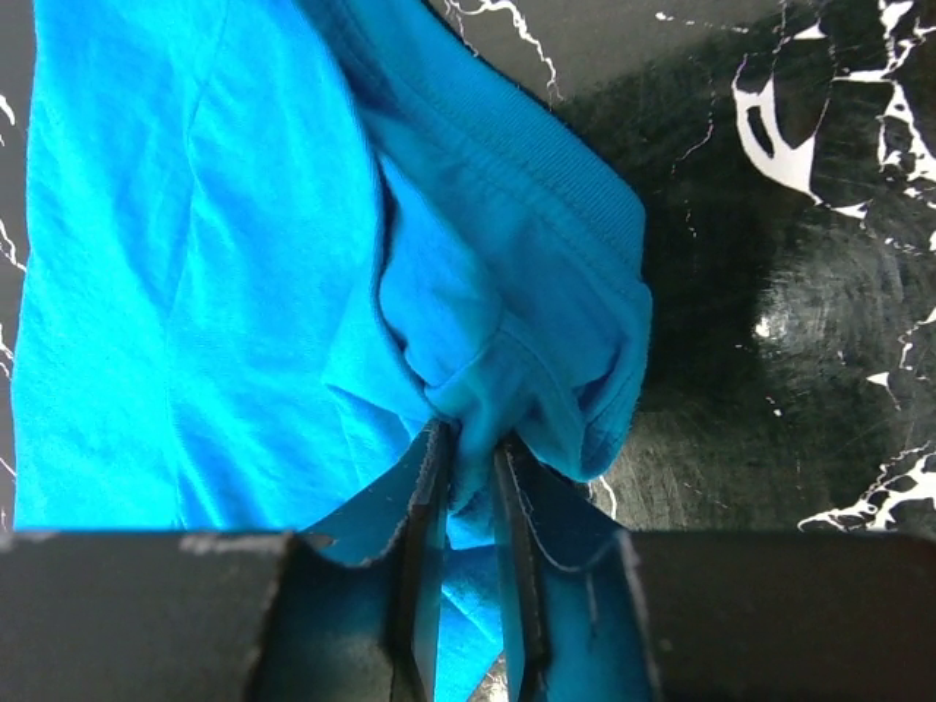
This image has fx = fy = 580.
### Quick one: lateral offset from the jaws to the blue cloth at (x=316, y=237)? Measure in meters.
left: 0.042

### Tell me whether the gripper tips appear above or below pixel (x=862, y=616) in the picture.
above

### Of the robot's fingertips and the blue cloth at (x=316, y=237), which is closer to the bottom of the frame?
the robot's fingertips

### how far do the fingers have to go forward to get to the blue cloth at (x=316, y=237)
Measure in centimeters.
4.9

